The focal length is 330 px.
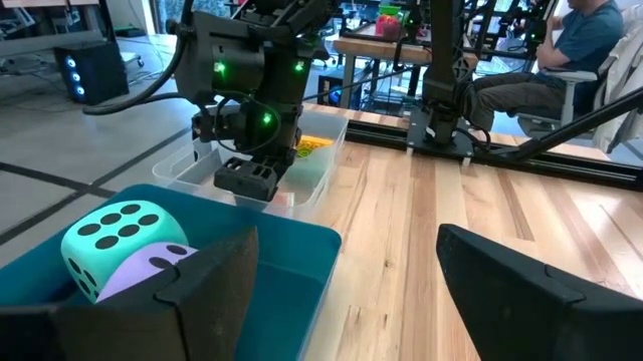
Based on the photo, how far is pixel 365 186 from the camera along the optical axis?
1.737ft

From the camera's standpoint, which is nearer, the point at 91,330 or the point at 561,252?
the point at 91,330

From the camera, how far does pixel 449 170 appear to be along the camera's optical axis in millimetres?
589

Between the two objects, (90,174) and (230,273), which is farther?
(90,174)

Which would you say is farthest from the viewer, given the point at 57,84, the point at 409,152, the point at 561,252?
the point at 57,84

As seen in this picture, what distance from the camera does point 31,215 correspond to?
1683mm

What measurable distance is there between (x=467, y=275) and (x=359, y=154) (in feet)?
1.775

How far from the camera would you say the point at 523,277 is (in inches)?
2.71

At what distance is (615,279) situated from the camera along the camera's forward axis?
15.17 inches

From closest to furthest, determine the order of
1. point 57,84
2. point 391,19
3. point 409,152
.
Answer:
point 409,152, point 391,19, point 57,84

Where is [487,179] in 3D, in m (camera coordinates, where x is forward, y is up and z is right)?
(0.571, 0.006, 0.289)

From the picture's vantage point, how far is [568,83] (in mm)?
1745

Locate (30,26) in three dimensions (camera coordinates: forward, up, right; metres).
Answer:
(3.105, 1.514, -2.818)

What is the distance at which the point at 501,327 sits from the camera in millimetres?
76

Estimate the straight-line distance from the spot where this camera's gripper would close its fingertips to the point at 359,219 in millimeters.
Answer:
350

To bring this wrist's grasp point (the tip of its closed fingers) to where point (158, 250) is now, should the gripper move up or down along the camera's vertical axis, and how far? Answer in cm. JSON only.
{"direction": "down", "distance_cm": 3.1}

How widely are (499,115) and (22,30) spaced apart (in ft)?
13.915

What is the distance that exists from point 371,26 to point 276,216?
2123 mm

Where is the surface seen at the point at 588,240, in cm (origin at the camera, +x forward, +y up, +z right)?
(44.3, -7.8, 36.5)

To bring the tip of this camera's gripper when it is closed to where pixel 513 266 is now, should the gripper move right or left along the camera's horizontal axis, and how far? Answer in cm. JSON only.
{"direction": "right", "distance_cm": 3.4}

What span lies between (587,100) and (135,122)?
3217mm

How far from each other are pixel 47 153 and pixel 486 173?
2.748 metres

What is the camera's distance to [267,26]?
0.961 ft

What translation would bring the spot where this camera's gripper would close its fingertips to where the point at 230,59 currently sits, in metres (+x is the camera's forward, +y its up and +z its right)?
(0.170, 0.126, -0.090)

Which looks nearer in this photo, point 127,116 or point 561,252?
point 561,252

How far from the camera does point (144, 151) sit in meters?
2.330

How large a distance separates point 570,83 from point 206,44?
2.093 meters
